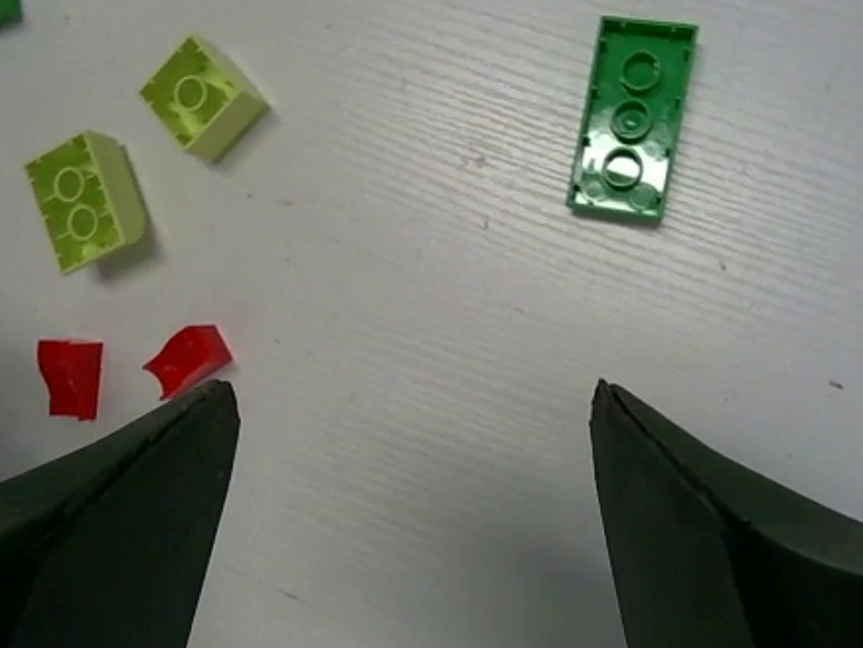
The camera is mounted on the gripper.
Prompt: Which lateral direction should the end effector move to get clear of the red lego at (196, 352)?
Response: right

Prompt: Determine whether the small green brick at (200, 95) is down or up from the red lego at (196, 352) in the image.
Response: up

Prompt: To be horizontally centred in the wrist-camera photo, does the small green brick at (200, 95) need to move right or left?
Response: right

